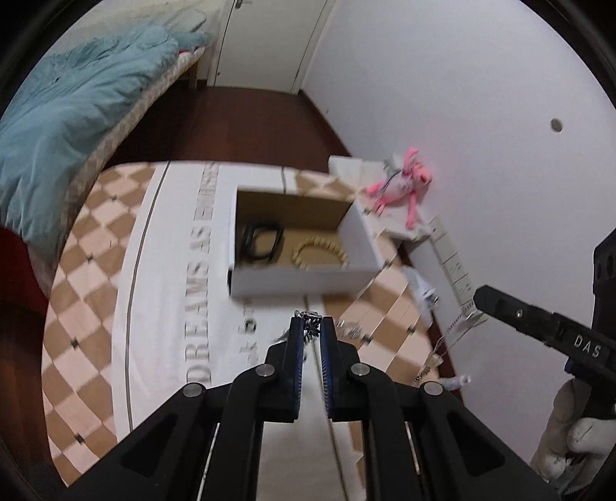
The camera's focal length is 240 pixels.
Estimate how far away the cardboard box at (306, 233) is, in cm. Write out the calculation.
True size ~ 13.6 cm
Edge pixels: (304, 294), (308, 196)
Size in the image = sqrt((308 - 304)**2 + (294 - 196)**2) = 98 px
Distance = focal length * true size / size in the image = 240 * 13.6 / 98 = 33.3 cm
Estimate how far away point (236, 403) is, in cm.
6.1
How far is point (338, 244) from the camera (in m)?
0.379
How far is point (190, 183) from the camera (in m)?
0.353
